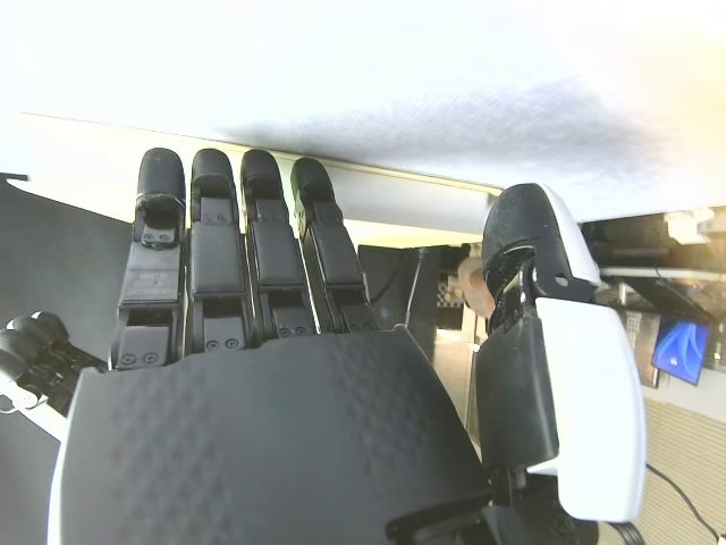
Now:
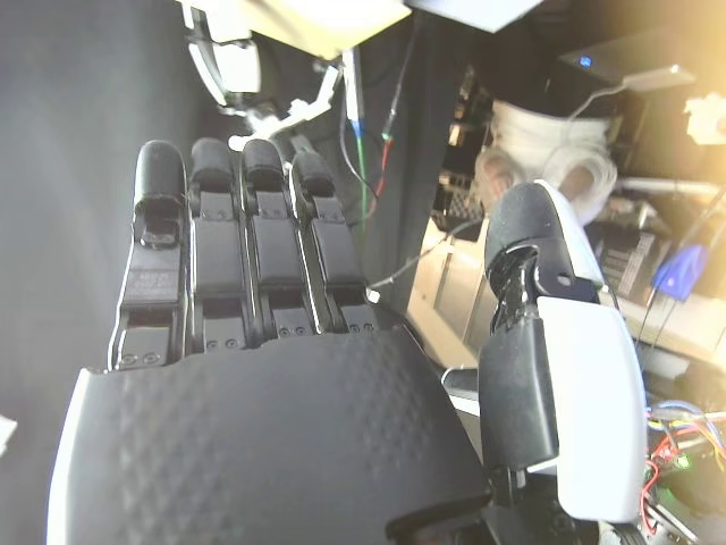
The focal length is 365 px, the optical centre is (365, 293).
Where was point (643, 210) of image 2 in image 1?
[623, 288]
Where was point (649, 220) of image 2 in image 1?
[629, 297]
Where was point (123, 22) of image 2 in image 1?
[88, 248]
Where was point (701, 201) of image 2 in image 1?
[685, 284]
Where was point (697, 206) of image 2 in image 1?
[681, 287]
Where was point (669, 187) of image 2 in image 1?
[651, 274]
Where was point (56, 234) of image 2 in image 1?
[14, 507]
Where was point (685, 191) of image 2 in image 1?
[668, 276]
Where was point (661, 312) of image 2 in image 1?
[670, 390]
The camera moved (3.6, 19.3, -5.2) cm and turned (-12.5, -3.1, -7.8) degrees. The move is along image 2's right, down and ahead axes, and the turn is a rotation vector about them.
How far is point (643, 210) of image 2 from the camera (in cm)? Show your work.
In image 1: (623, 288)
Lens distortion: too large to triangulate
Depth ≈ 176.6 cm
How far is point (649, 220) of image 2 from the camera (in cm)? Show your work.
In image 1: (629, 297)
Lens distortion: too large to triangulate
Depth ≈ 171.8 cm
